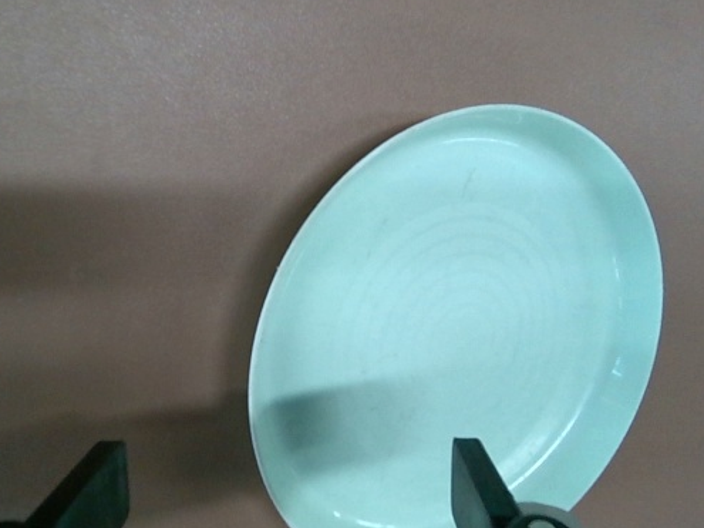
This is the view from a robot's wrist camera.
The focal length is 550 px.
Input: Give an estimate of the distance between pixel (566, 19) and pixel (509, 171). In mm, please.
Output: 63mm
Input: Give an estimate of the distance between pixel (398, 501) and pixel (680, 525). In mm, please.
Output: 193mm
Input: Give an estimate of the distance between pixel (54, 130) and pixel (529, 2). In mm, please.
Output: 169mm
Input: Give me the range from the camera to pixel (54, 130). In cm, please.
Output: 14.5cm
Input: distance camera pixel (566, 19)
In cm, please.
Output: 21.1cm
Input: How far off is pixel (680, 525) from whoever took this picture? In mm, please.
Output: 317mm
